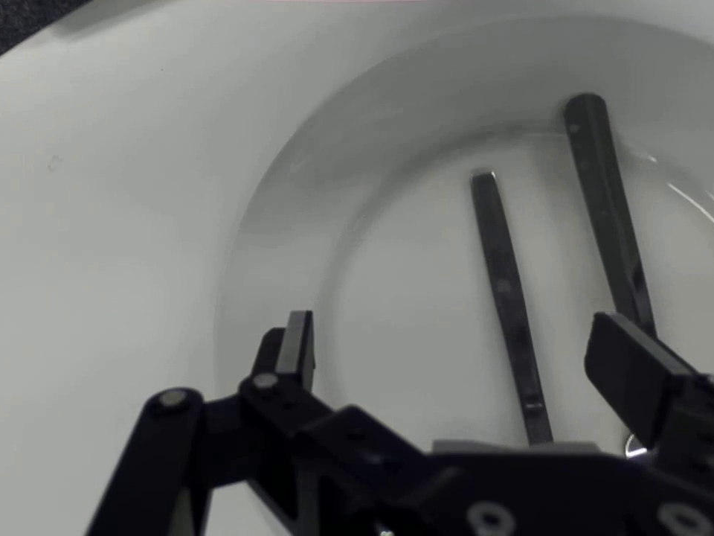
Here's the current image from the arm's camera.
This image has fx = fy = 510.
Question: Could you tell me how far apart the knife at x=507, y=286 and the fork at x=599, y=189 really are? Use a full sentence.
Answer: The actual distance between the knife at x=507, y=286 and the fork at x=599, y=189 is close to 2.0 inches.

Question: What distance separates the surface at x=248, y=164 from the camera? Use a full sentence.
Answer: The estimated depth of the surface at x=248, y=164 from the camera is 9.1 inches.

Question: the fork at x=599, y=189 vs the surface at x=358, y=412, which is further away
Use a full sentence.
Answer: In terms of distance to the camera, between the fork at x=599, y=189 and the surface at x=358, y=412 the larger belongs to the fork at x=599, y=189.

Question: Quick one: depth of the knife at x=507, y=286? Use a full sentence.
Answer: The knife at x=507, y=286 is at a depth of 8.3 inches.

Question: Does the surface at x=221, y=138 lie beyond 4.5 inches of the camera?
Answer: Yes.

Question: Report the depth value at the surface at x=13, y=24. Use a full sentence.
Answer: The camera depth at the surface at x=13, y=24 is 42.1 inches.

